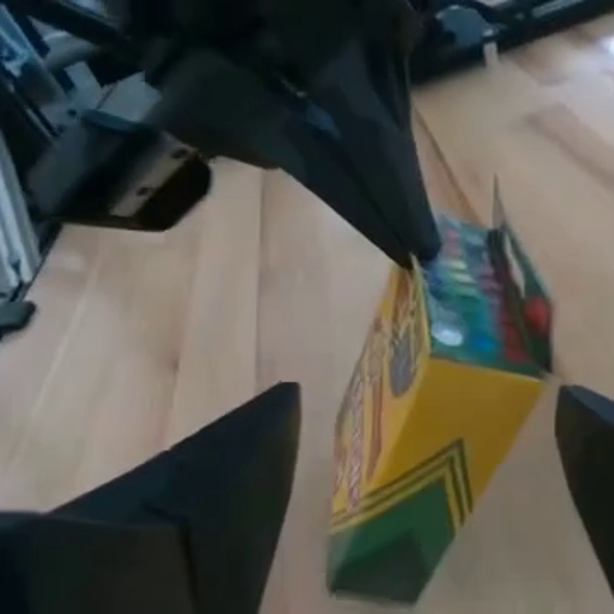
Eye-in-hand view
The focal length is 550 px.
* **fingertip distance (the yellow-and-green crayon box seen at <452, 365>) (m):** 0.010
